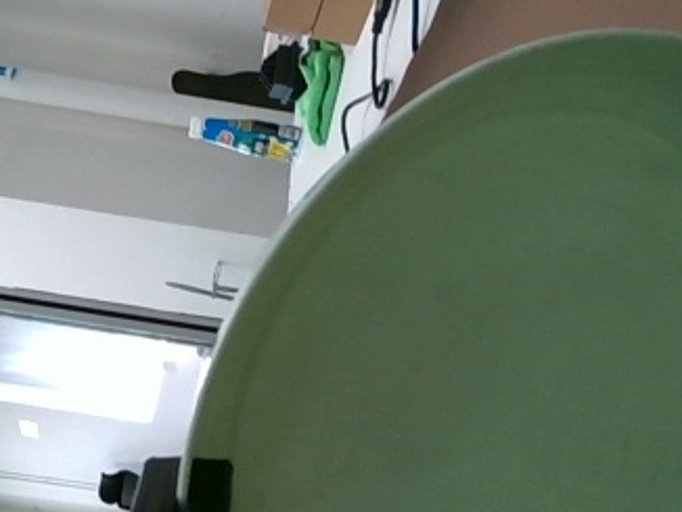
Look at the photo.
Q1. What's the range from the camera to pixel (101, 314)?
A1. The camera is 1372 mm from pixel (101, 314).

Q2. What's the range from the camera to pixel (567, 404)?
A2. The camera is 201 mm from pixel (567, 404).

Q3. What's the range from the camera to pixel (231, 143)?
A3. The camera is 1575 mm from pixel (231, 143).

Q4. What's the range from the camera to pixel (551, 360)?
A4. The camera is 196 mm from pixel (551, 360).

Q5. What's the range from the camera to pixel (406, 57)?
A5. The camera is 865 mm from pixel (406, 57).

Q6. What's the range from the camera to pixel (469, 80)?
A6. The camera is 156 mm from pixel (469, 80).

